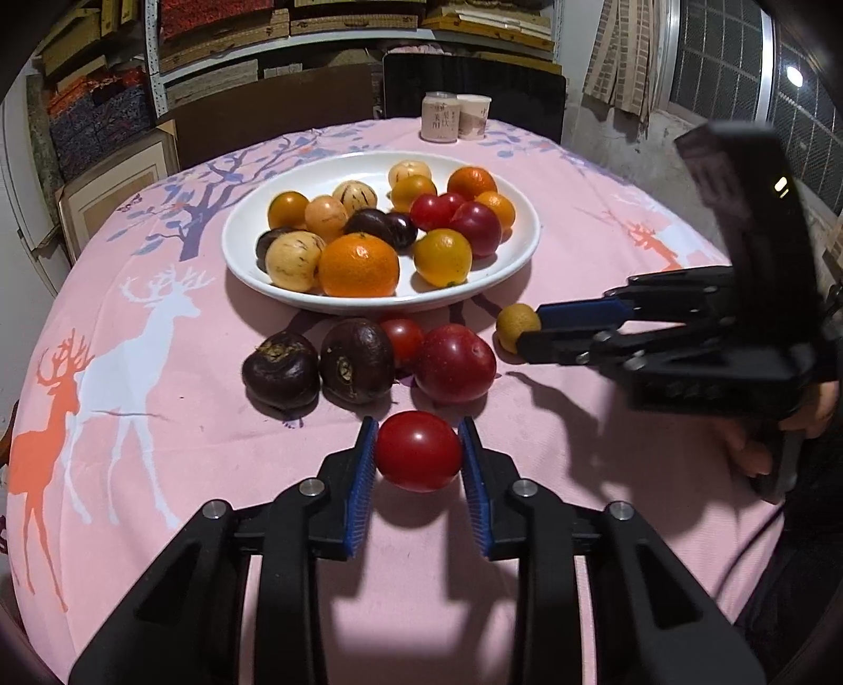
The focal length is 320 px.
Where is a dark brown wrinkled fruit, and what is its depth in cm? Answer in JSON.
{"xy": [358, 360], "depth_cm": 14.4}
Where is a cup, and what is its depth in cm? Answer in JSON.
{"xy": [472, 105], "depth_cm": 44.7}
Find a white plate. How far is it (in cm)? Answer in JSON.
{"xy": [314, 179], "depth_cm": 29.7}
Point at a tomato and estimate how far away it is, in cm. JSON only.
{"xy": [417, 448], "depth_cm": 10.1}
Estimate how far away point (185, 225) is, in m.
0.294
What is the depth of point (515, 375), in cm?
17.6
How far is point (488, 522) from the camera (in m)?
0.068
